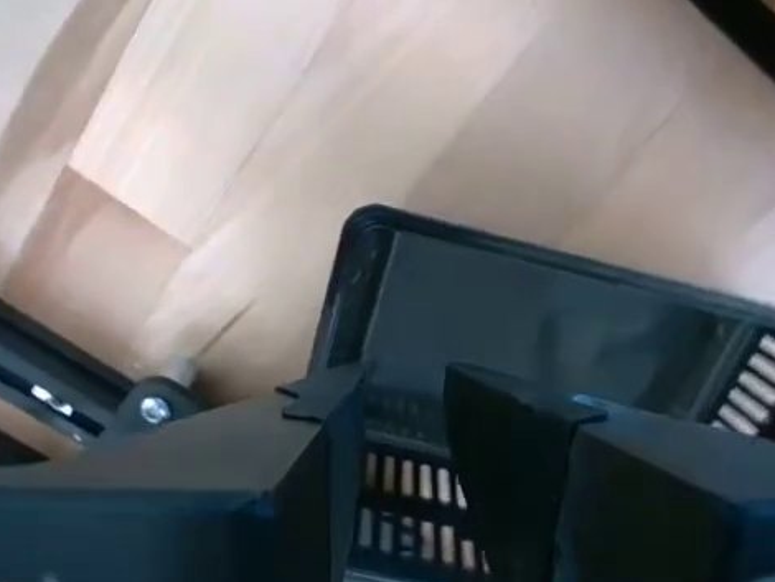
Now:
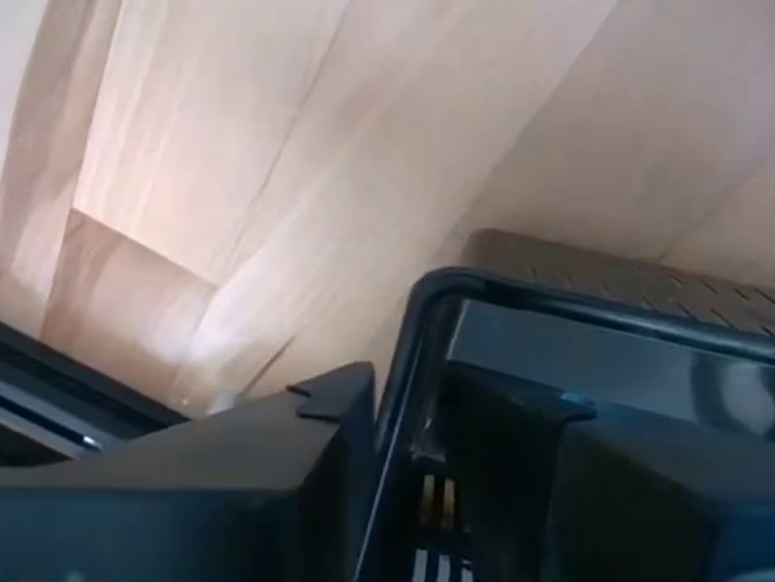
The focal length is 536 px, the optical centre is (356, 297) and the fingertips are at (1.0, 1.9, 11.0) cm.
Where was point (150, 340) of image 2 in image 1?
[114, 299]
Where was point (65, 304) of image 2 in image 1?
[34, 259]
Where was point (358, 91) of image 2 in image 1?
[332, 95]
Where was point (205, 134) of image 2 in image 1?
[204, 112]
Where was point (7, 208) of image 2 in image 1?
[0, 160]
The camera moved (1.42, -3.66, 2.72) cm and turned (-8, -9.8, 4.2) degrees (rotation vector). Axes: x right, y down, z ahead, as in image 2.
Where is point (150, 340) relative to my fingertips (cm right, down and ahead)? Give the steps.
In image 1: (114, 299)
Lens distortion: small
With the camera's turn undone = (114, 299) rotated by (8, 9.8, -4.2) degrees = (214, 239)
Disparity in y = 239 - 340 = -101 px
Pixels from centre = 239 - 297 = -58 px
Depth = (focal length × move down - pixels from centre × move ahead) / disparity = (536 × (-3.66) - (-58) × 2.72) / (-101) = (-1961.76 - (-157.76)) / (-101) = -1804 / (-101) = 17.9 cm
Right of the camera = (x - centre x) × depth / focal length = (150 - 356) × 17.9 / 536 = -6.9 cm
Down from the camera = (y - centre y) × depth / focal length = (340 - 297) × 17.9 / 536 = 1.4 cm
Offset = (right, down, depth) - fingertips = (-6.9, 1.4, 17.9) - (1.0, 1.9, 11.0) = (-7.9, -0.5, 6.9) cm
Between the fingers? no
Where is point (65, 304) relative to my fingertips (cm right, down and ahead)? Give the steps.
In image 1: (34, 259)
Lens distortion: small
With the camera's turn undone = (34, 259) rotated by (8, 9.8, -4.2) degrees = (140, 208)
Disparity in y = 208 - 304 = -96 px
Pixels from centre = 208 - 297 = -89 px
Depth = (focal length × move down - pixels from centre × move ahead) / disparity = (536 × (-3.66) - (-89) × 2.72) / (-96) = (-1961.76 - (-242.08)) / (-96) = -1719.68 / (-96) = 17.9 cm
Right of the camera = (x - centre x) × depth / focal length = (65 - 356) × 17.9 / 536 = -9.7 cm
Down from the camera = (y - centre y) × depth / focal length = (304 - 297) × 17.9 / 536 = 0.2 cm
Offset = (right, down, depth) - fingertips = (-9.7, 0.2, 17.9) - (1.0, 1.9, 11.0) = (-10.7, -1.7, 6.9) cm
Between the fingers? no
